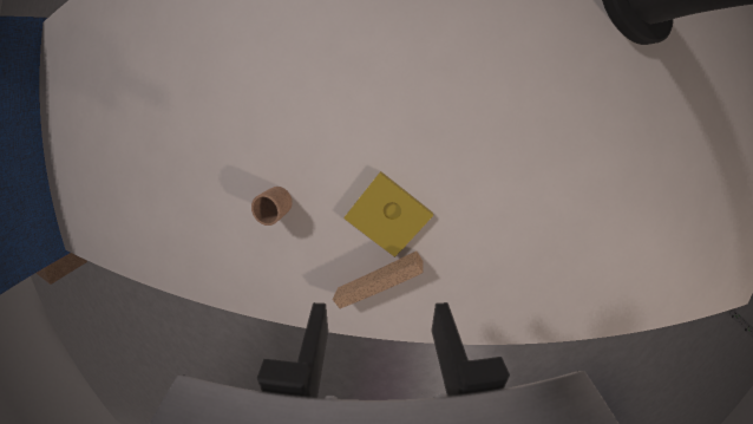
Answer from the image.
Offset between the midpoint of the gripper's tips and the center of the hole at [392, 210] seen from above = 9 mm
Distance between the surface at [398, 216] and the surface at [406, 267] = 47 mm
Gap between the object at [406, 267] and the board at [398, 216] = 7 mm
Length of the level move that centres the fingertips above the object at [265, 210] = 123 mm
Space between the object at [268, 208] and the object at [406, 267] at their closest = 96 mm
